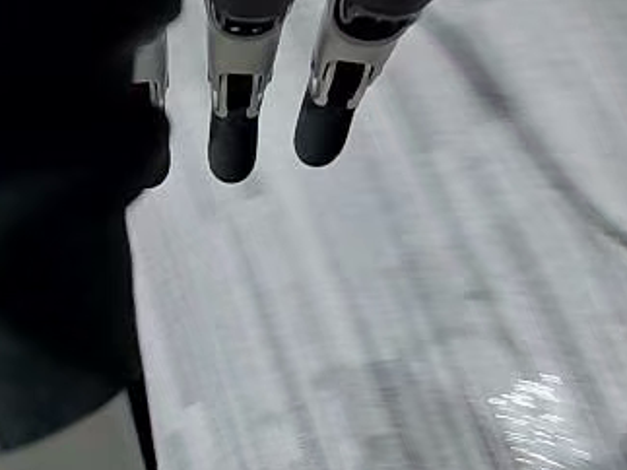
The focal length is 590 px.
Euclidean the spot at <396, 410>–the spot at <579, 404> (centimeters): 15.9
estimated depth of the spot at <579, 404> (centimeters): 56.9
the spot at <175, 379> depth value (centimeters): 74.3
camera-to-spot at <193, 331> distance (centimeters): 74.3
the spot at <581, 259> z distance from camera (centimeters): 58.9
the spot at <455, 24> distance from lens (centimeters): 67.1
